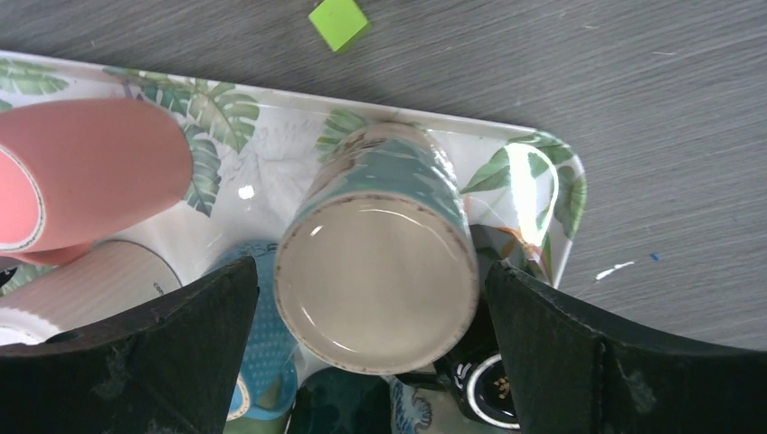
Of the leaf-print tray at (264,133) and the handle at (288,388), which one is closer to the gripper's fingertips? leaf-print tray
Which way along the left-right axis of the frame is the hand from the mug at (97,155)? right
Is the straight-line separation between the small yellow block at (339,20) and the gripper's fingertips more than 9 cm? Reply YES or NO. YES
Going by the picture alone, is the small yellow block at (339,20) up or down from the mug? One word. up
